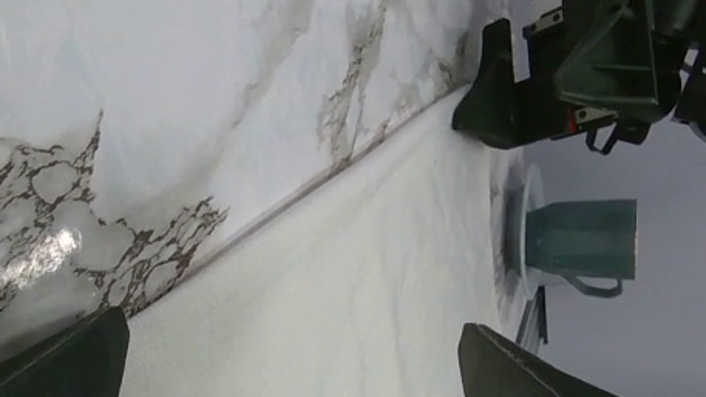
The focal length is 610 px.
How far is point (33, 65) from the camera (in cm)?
13.5
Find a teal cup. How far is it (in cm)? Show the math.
Location: (577, 238)
Edge pixels: (526, 248), (635, 248)
Size in the image = 635 - 526 = 109 px
Real size: about 10.3 cm
Depth = focal length * real size / size in the image = 610 * 10.3 / 109 = 57.6 cm
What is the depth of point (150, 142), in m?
0.168
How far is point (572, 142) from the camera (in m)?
0.711
